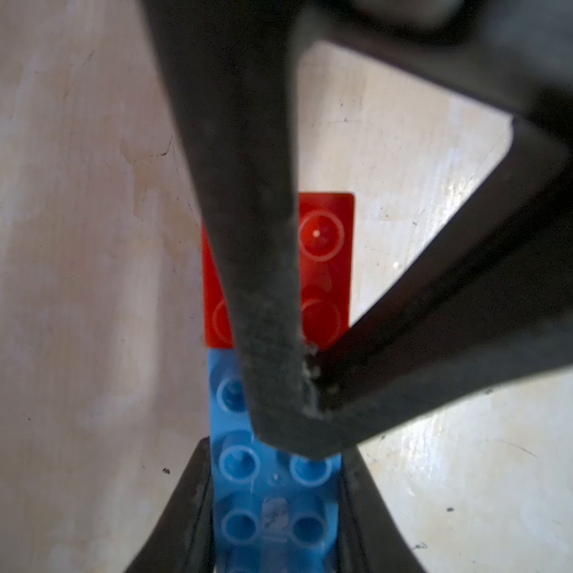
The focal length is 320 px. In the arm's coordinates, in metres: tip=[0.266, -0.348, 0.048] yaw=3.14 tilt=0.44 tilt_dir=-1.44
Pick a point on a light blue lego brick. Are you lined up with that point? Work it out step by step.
Light blue lego brick: at (275, 496)
Where the gripper would land: (268, 455)
Offset right in the picture ≈ 0.003 m
Offset up in the picture ≈ 0.003 m
Picture right, in the arm's axes = (cos(yaw), sin(yaw)) = (cos(3.14), sin(3.14)) = (-1.000, 0.002)
Picture up, in the arm's axes = (-sin(yaw), cos(yaw)) = (-0.002, -1.000)
Move = offset right × picture right + offset up × picture up = 0.003 × (-1.000, 0.002) + 0.003 × (-0.002, -1.000) = (-0.003, -0.003) m
Goal = tip + move = (0.266, -0.348) + (-0.003, -0.003) = (0.263, -0.351) m
Distance to move = √((-0.003)² + (-0.003)²) = 0.004 m
Lined up (within 0.02 m)? 0.004 < 0.02, so yes
